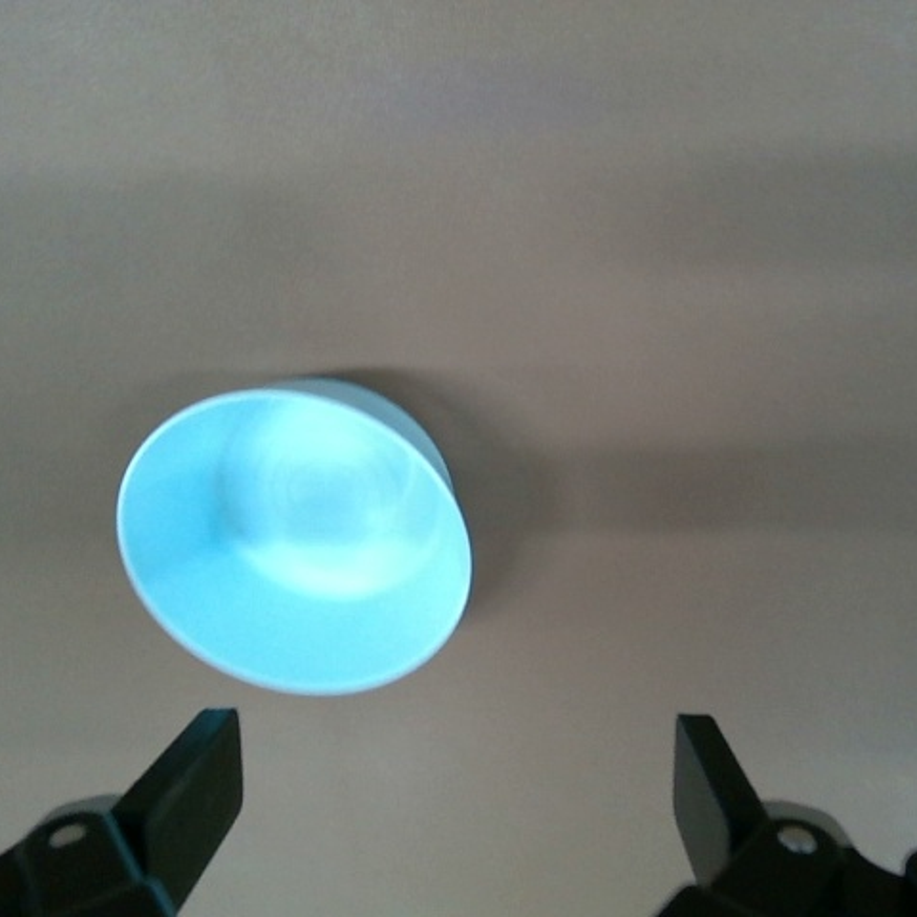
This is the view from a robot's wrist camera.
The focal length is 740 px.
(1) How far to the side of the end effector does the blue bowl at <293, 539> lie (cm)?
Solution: left by 7 centimetres
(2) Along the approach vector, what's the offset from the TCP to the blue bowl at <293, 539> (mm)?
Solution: 129 millimetres
